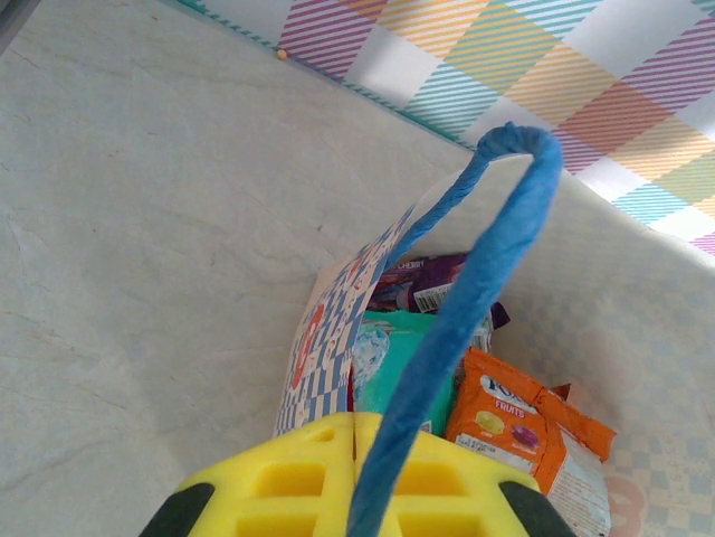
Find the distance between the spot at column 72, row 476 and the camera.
308 millimeters.

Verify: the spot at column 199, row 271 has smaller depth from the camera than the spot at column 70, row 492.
Nope.

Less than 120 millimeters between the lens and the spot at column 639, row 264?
Nope.

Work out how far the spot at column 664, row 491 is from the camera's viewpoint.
287 millimeters.

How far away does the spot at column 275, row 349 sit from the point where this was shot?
397 millimeters.

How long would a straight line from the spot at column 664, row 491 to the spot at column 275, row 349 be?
306 millimeters.

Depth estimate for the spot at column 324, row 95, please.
515 millimeters.

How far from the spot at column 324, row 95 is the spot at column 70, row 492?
450 millimeters.

